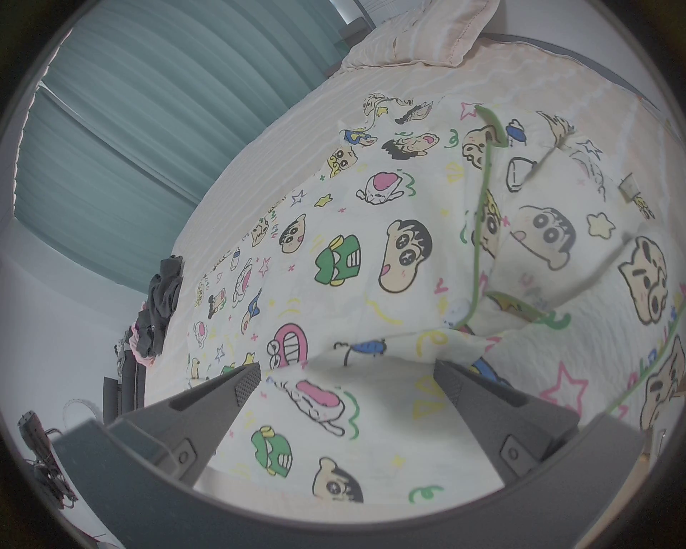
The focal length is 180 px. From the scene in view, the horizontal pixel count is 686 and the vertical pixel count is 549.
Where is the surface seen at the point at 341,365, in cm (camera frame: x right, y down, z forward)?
(0.0, 5.7, 10.9)

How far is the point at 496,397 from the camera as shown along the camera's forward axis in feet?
0.14

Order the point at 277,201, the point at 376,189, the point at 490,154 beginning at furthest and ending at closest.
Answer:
the point at 277,201
the point at 376,189
the point at 490,154

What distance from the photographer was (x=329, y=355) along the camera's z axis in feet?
0.38

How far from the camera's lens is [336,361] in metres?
0.11

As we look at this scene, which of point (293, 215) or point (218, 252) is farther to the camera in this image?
point (218, 252)

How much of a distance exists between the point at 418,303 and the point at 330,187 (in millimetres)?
169

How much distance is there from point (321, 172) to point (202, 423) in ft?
0.88

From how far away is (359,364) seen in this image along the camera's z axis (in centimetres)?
10.5

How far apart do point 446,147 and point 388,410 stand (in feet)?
0.71

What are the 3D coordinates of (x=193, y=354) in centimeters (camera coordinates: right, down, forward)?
(-26.0, 13.9, 25.2)

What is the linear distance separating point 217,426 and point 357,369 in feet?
0.26

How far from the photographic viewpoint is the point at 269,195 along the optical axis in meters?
0.31

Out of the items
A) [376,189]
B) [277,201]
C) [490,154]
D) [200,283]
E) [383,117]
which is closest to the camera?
[490,154]

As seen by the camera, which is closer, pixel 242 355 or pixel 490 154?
pixel 490 154

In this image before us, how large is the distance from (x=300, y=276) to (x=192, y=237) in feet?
2.69

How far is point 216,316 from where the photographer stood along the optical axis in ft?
0.82

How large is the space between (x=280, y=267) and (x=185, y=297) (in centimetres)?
42.0

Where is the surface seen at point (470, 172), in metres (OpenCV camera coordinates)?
(0.095, -0.076, 0.110)

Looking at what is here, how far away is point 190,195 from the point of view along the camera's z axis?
118.9cm

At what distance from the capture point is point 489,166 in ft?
0.27

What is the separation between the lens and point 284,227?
0.23 meters

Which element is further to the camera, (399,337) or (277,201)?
(277,201)
